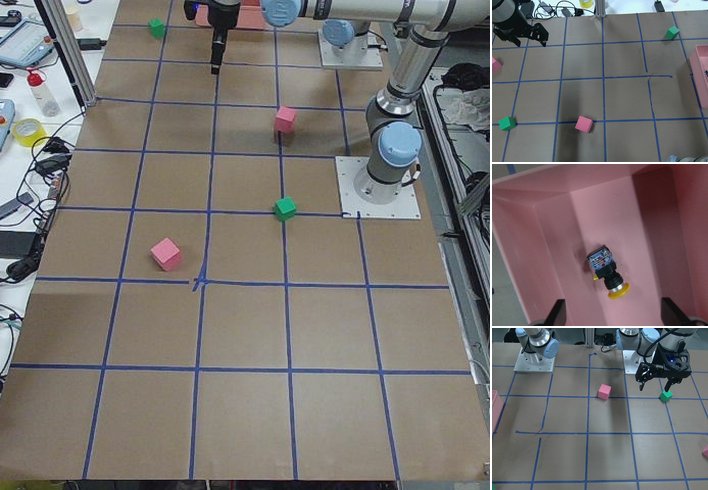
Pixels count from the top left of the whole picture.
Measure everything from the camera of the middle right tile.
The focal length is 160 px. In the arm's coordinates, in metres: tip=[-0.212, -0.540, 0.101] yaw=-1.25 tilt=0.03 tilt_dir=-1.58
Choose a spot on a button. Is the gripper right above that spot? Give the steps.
Button: pixel (607, 271)
Spot straight below the gripper: (607, 278)
Error right in the picture ≈ 0.000 m
Error up in the picture ≈ 0.012 m
Picture right, in the arm's axes = (cos(yaw), sin(yaw)) = (cos(-1.25), sin(-1.25)) = (0.315, -0.949)
Picture up, in the arm's axes = (-sin(yaw), cos(yaw)) = (0.949, 0.315)
Move = error right · picture right + error up · picture up = 0.000 · (0.315, -0.949) + 0.012 · (0.949, 0.315) = (0.011, 0.004) m
Target = tip + move = (-0.212, -0.540) + (0.011, 0.004) = (-0.201, -0.536) m
Length of the move = √(0.011² + 0.004²) = 0.012 m
Lined up (within 0.02 m)? 0.012 < 0.02, so yes
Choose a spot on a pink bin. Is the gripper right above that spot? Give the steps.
Pink bin: pixel (542, 248)
Spot straight below the gripper: (607, 278)
Error right in the picture ≈ -0.097 m
Error up in the picture ≈ 0.046 m
Picture right, in the arm's axes = (cos(yaw), sin(yaw)) = (cos(-1.25), sin(-1.25)) = (0.315, -0.949)
Picture up, in the arm's axes = (-sin(yaw), cos(yaw)) = (0.949, 0.315)
Move = error right · picture right + error up · picture up = -0.097 · (0.315, -0.949) + 0.046 · (0.949, 0.315) = (0.013, 0.107) m
Target = tip + move = (-0.212, -0.540) + (0.013, 0.107) = (-0.199, -0.433) m
Length of the move = √(0.013² + 0.107²) = 0.108 m
Lined up (within 0.02 m)? 0.108 ≥ 0.02, so no
